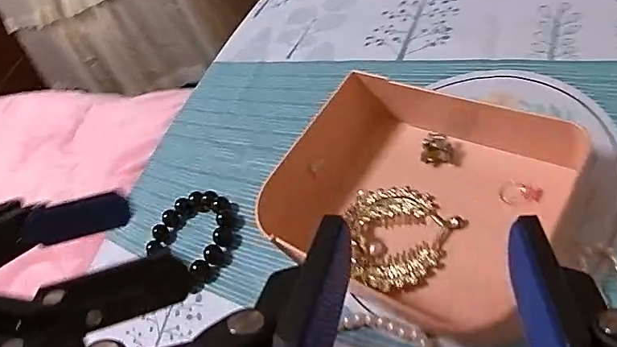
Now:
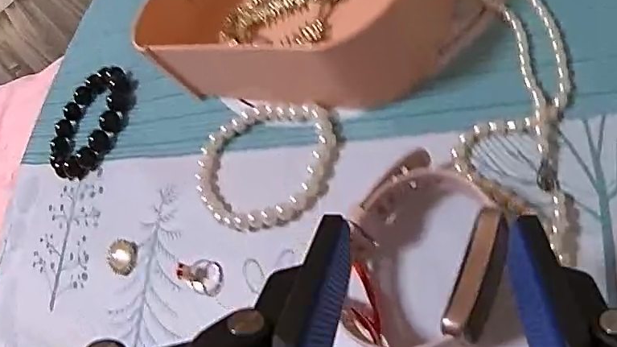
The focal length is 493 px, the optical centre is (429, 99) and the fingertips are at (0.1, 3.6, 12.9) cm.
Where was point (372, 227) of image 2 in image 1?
out of view
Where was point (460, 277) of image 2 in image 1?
out of view
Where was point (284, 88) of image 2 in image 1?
[395, 308]
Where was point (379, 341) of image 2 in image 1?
out of view
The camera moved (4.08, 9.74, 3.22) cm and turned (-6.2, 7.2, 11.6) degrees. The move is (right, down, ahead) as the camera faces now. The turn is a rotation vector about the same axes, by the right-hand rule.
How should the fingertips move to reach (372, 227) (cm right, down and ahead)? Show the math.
Same point in image 1: out of view, so can't triangulate
Depth ≈ 17.6 cm
Right of the camera = (x - centre x) * depth / focal length = (372 - 429) * 17.6 / 493 = -2.0 cm
Down from the camera = (y - centre y) * depth / focal length = (227 - 99) * 17.6 / 493 = 4.6 cm
Offset = (right, down, depth) - fingertips = (-2.0, 4.6, 17.6) - (0.1, 3.6, 12.9) = (-2.1, 1.0, 4.7) cm
Would closing now pinch that exact spot? no
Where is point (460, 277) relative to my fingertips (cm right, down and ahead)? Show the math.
Same point in image 1: out of view, so can't triangulate
Depth ≈ 13.8 cm
Right of the camera ≈ 0.9 cm
Down from the camera ≈ 5.2 cm
Offset = (right, down, depth) - fingertips = (0.9, 5.2, 13.8) - (0.1, 3.6, 12.9) = (0.8, 1.6, 0.9) cm
Would closing now pinch that exact spot? maybe
